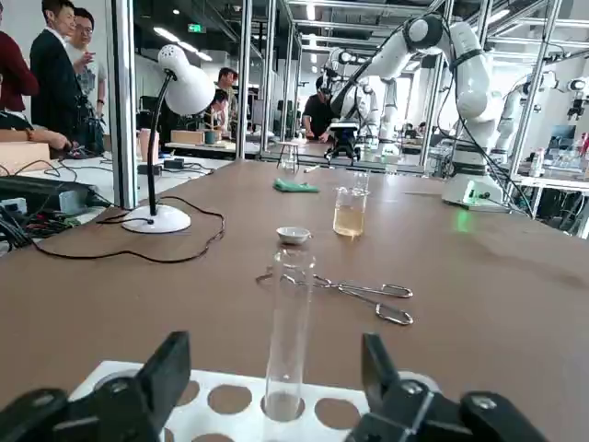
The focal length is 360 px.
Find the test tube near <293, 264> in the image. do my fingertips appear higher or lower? lower
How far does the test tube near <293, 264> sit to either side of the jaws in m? right 0.006 m
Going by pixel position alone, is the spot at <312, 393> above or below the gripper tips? below
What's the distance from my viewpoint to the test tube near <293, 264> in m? 0.183 m
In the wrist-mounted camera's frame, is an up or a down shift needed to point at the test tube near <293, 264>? up
